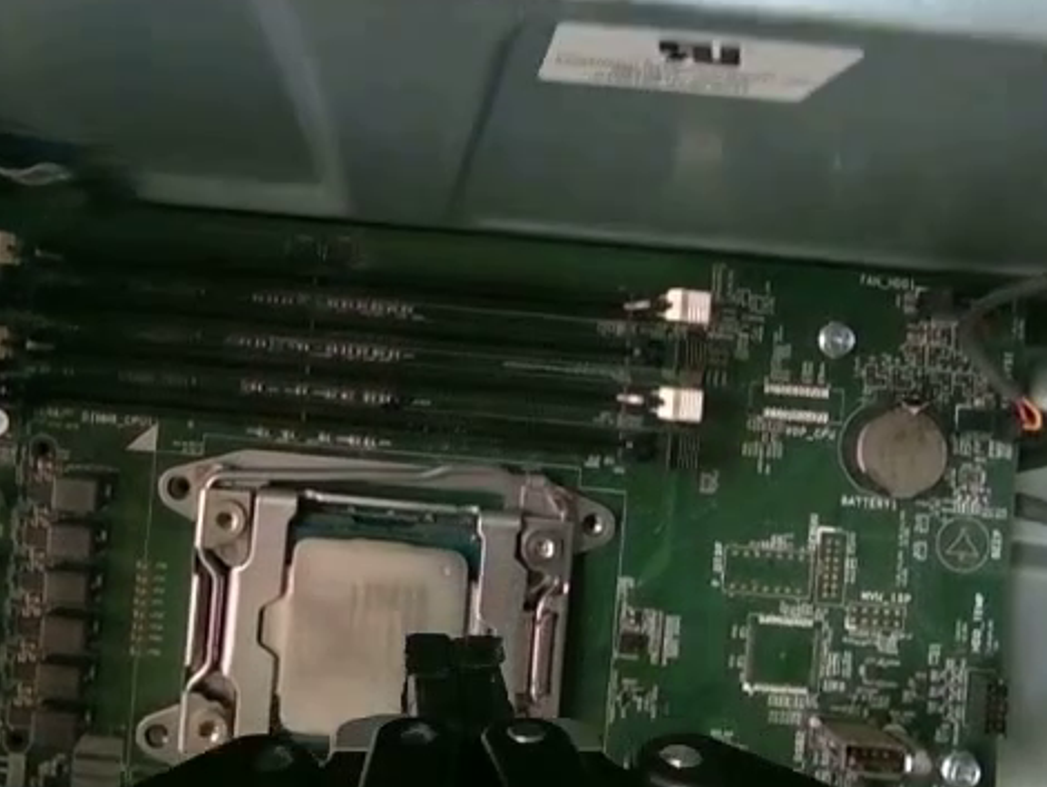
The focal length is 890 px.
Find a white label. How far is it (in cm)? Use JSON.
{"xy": [602, 56], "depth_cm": 9.3}
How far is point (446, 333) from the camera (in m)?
0.200
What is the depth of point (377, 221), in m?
0.194
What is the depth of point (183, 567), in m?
0.199
